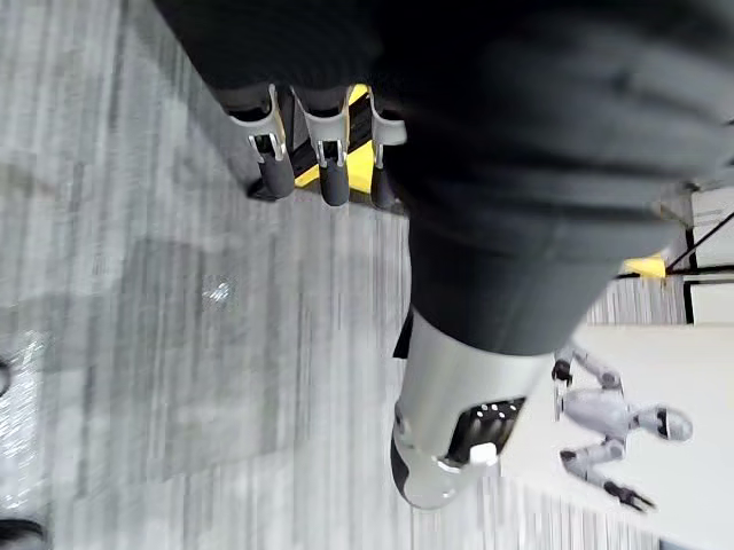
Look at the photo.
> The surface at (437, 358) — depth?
8.7 centimetres
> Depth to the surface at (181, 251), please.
55.7 centimetres
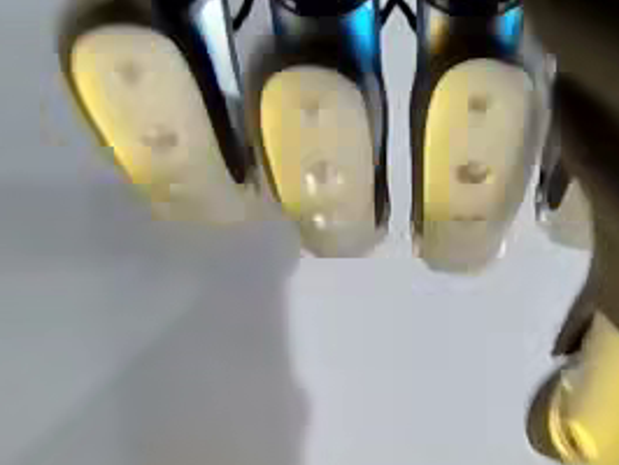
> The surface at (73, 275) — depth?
73.9 centimetres
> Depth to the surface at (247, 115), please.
13.6 centimetres
